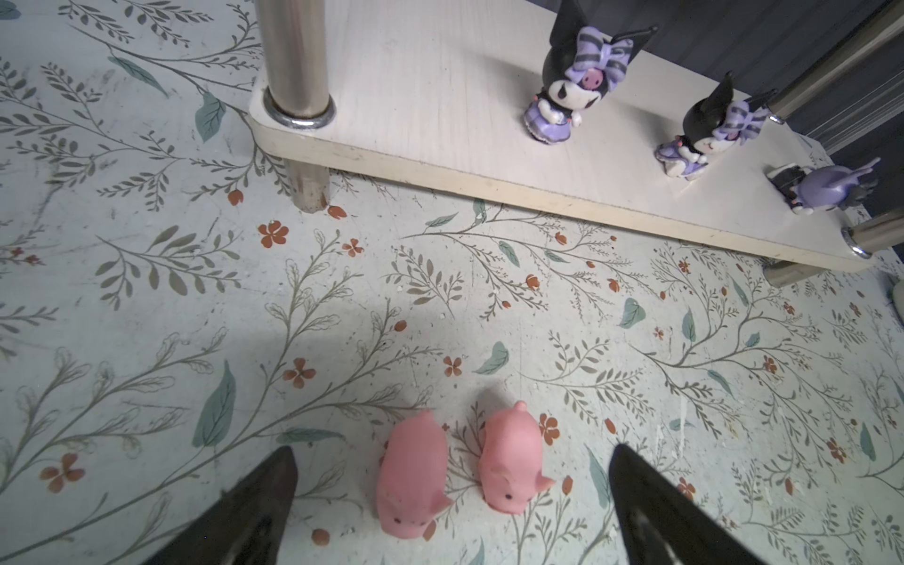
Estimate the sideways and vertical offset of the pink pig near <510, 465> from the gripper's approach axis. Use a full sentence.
The sideways and vertical offset from the gripper's axis to the pink pig near <510, 465> is 3 centimeters right and 6 centimeters down.

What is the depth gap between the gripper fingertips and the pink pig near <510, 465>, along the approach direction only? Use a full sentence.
Depth-wise, along the approach, the pink pig near <510, 465> lies in front of the fingers by 4 centimeters.

